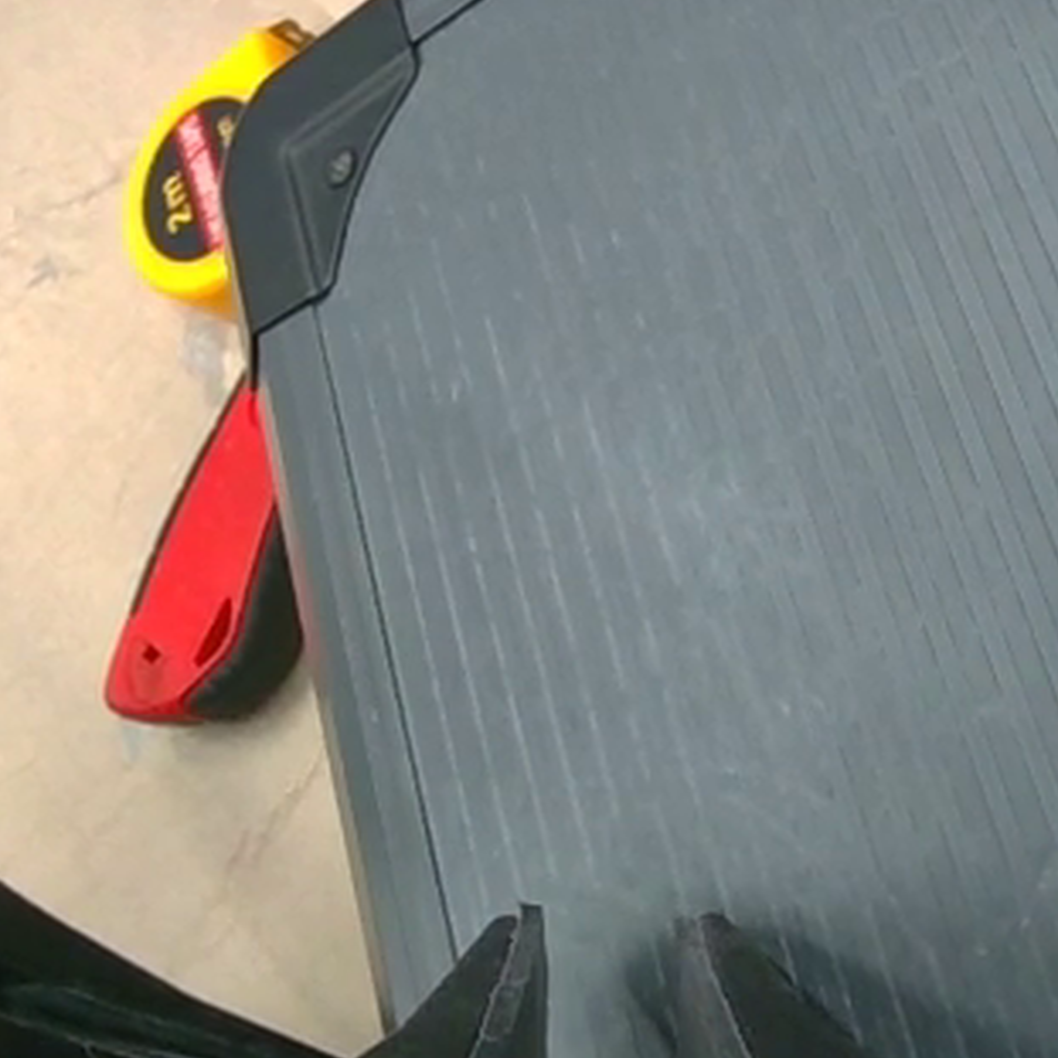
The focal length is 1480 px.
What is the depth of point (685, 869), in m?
0.154
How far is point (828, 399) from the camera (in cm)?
15.5
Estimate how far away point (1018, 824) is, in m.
0.137
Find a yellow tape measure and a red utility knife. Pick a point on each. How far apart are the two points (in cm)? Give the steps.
Yellow tape measure: pixel (175, 229), depth ~ 34.4 cm
Red utility knife: pixel (205, 654), depth ~ 31.7 cm
Offset across the image ~ 9.9 cm
Depth offset = 34.4 - 31.7 = 2.7 cm
Total distance = sqrt(offset across the image**2 + depth offset**2) = sqrt(9.9**2 + 2.7**2) = 10.3 cm
